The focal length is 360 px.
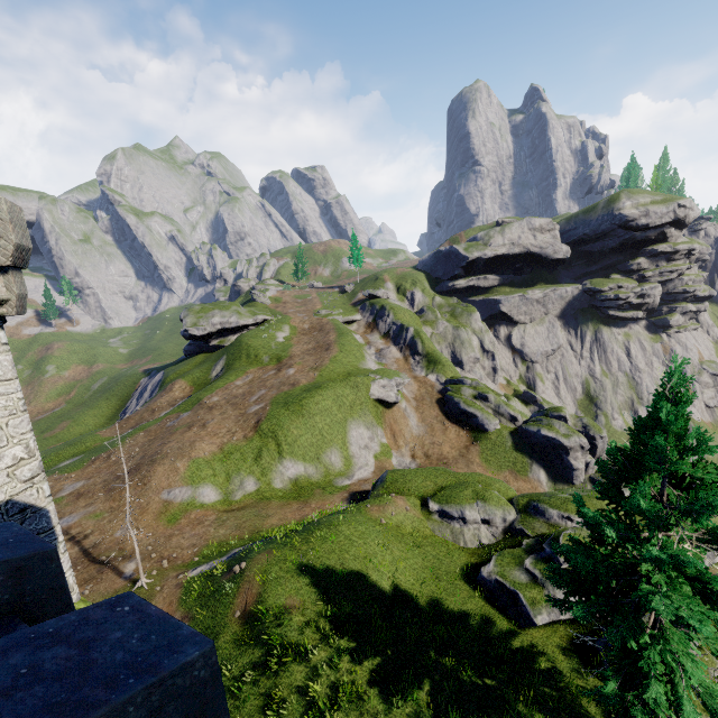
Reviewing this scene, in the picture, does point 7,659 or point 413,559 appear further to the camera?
point 413,559

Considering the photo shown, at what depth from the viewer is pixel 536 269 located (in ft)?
231

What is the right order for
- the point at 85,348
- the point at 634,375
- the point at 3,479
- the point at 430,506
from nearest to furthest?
the point at 3,479
the point at 430,506
the point at 634,375
the point at 85,348

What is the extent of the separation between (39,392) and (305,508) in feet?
228

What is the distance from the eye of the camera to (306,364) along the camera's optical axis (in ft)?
139

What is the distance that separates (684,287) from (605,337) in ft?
55.9

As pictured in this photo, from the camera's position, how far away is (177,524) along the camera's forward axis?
24312mm

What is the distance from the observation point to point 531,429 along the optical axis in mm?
34219

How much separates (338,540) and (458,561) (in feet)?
23.3

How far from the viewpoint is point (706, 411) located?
202ft

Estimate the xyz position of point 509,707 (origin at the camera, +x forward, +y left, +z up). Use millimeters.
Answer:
(12570, -5283, -12197)

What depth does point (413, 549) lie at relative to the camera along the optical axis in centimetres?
2009

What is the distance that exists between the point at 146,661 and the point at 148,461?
30464 millimetres

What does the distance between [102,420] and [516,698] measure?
64.4 m

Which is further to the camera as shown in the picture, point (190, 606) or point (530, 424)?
point (530, 424)

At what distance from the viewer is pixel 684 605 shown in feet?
28.7

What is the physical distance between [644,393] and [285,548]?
68922 mm

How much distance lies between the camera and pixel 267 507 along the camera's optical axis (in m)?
26.4

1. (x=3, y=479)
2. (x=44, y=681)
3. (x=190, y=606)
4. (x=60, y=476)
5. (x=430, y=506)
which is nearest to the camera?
(x=44, y=681)

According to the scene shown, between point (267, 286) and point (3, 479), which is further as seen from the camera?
point (267, 286)

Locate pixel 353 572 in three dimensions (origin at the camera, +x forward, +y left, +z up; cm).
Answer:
(1691, 24, -1006)

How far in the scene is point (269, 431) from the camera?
31.6 m

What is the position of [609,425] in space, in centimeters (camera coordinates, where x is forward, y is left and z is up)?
(5962, -4164, -1109)
